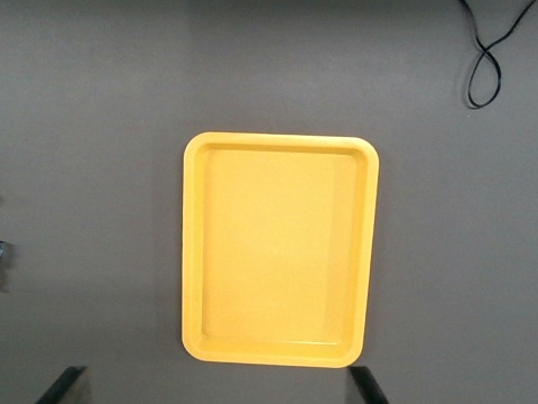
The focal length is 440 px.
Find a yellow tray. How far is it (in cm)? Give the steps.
Pixel: (278, 207)
Endpoints: (273, 363), (282, 134)
Span in pixels = √((282 - 273)² + (363 - 134)²) = 229 px
Actual span ≈ 33.3 cm
Distance from the camera = focal length × actual span / span in pixels = 440 × 33.3 / 229 = 64.0 cm
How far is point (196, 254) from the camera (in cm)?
62.9
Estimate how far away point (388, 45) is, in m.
0.582
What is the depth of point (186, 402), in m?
0.693
